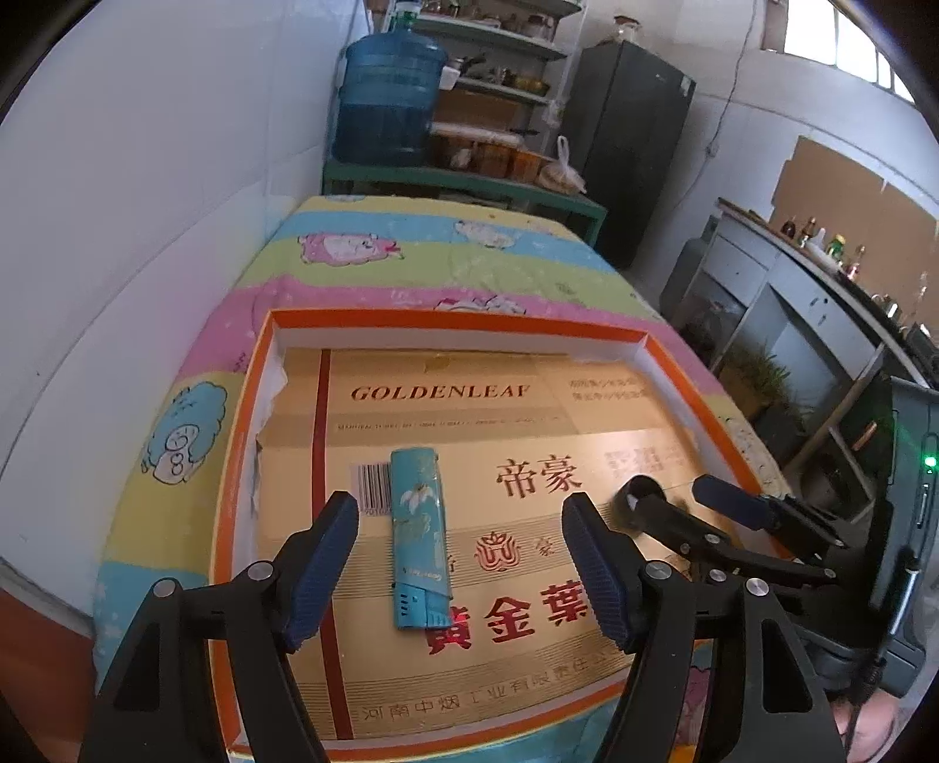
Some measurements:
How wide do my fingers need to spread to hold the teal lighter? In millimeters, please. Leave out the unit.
22
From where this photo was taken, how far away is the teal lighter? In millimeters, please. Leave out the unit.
146
